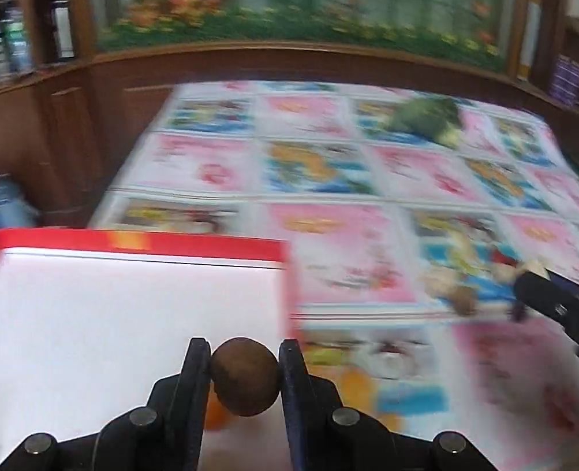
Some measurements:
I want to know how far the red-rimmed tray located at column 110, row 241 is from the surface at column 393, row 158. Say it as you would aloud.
Thirty-six centimetres.

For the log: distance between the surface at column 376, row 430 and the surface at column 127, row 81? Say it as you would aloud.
One hundred forty-four centimetres.

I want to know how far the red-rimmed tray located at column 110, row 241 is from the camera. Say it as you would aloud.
Twenty-six centimetres.

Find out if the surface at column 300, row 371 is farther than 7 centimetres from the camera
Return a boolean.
True

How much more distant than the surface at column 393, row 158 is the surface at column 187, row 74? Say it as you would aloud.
Seventy-four centimetres.

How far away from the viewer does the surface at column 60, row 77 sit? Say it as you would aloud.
One hundred eight centimetres.

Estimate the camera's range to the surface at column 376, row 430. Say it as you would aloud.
Seven centimetres.

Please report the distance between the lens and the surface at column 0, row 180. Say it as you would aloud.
One hundred fourteen centimetres.

